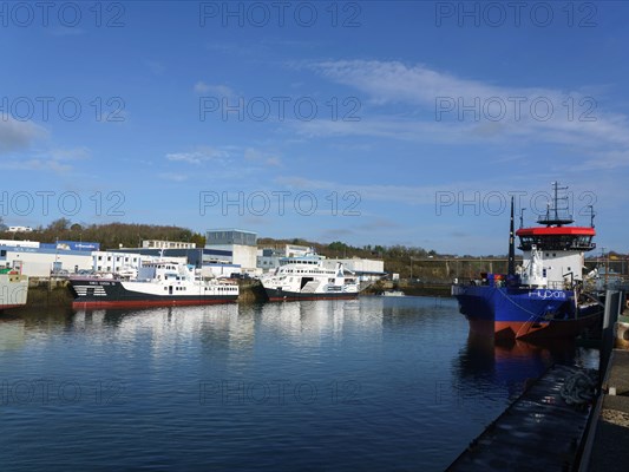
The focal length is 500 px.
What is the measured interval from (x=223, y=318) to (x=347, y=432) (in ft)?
131

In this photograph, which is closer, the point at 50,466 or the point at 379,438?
the point at 50,466

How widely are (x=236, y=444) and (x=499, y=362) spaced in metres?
19.0

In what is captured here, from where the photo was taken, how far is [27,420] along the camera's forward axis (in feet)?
55.7

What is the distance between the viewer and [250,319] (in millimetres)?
53818

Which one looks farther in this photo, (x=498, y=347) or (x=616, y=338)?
(x=498, y=347)

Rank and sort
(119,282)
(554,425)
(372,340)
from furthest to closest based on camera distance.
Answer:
(119,282) > (372,340) > (554,425)

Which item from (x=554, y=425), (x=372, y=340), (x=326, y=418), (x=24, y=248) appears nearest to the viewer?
(x=554, y=425)

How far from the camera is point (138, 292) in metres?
64.4

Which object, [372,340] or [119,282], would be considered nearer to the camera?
[372,340]

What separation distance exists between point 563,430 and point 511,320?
21.1 metres

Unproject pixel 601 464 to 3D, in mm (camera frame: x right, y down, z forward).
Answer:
(4886, 3893, 8564)

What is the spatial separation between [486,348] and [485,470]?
949 inches

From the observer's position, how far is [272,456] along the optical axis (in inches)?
557

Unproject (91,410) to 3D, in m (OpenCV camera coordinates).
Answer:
(-8.08, 6.31, 18.23)

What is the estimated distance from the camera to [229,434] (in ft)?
52.1

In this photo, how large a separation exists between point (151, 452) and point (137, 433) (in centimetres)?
185

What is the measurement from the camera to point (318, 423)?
56.2ft

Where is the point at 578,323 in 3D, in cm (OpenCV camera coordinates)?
(1859, 619, 3535)

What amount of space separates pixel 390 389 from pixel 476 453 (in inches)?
388

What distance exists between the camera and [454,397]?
68.8ft

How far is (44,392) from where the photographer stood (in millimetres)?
20636

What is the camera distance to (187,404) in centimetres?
1930
